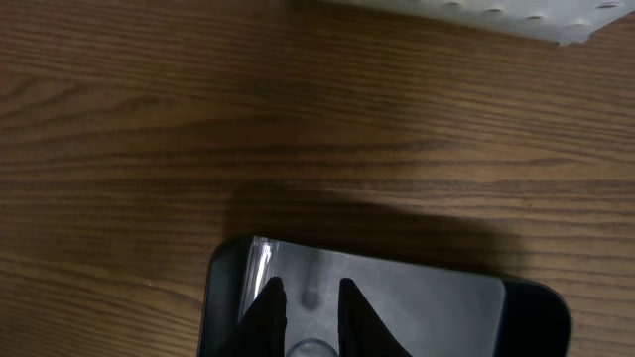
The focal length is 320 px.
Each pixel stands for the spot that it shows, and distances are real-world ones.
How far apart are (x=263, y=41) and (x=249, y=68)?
0.020m

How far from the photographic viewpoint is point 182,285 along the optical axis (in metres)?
0.216

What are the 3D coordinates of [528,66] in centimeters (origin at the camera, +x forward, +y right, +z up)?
(19.8, 13.5, 7.0)

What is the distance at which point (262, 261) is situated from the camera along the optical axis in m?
0.208

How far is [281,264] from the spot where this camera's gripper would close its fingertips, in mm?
114

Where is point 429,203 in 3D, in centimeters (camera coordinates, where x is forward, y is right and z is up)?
(20.4, 7.5, -1.5)

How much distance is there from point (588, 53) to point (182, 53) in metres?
0.257

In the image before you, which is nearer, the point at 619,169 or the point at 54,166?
the point at 619,169

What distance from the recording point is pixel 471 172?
20.2 centimetres

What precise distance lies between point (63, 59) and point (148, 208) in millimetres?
117

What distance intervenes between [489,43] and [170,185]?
0.225 m

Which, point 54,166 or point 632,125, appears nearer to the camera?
point 632,125

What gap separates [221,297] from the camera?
193mm

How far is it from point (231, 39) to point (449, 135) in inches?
6.05

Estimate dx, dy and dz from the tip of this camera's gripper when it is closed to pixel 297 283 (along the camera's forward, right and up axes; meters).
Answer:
(0.111, -0.010, -0.031)

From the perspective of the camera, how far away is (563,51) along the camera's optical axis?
19.7 centimetres

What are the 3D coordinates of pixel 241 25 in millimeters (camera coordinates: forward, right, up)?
(208, -46, 100)

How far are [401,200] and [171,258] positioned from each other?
0.158 meters

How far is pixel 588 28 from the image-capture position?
0.180 meters

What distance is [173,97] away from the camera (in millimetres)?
212

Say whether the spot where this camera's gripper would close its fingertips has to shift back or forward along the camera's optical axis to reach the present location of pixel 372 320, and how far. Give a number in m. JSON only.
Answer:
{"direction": "back", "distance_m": 0.025}

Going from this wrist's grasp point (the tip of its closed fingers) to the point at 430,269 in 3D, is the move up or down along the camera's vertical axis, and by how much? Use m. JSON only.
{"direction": "down", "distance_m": 0.021}

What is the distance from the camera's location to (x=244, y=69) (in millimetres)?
209

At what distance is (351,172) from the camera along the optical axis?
20.6 centimetres
